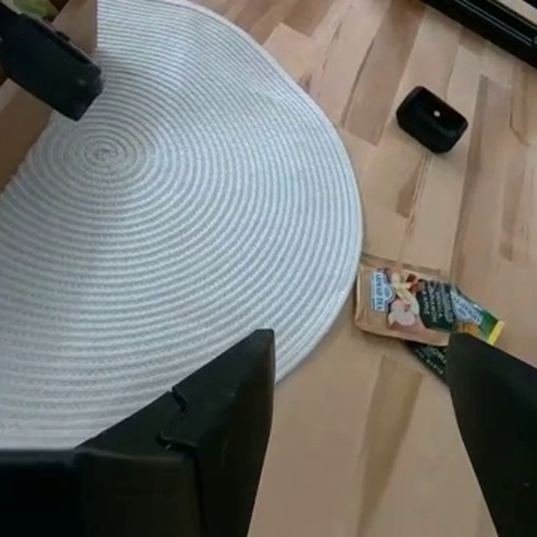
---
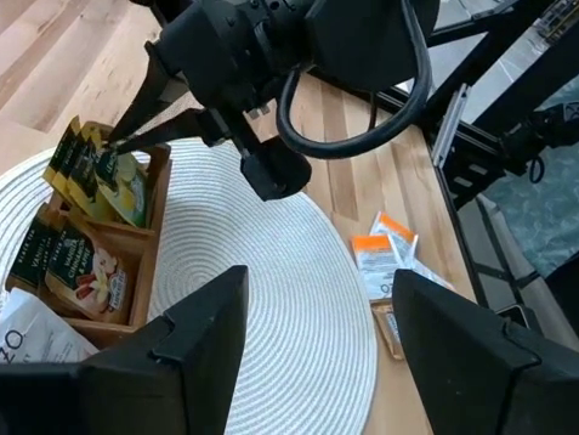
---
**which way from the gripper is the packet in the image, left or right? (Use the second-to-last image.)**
Right.

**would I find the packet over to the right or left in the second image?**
Left.

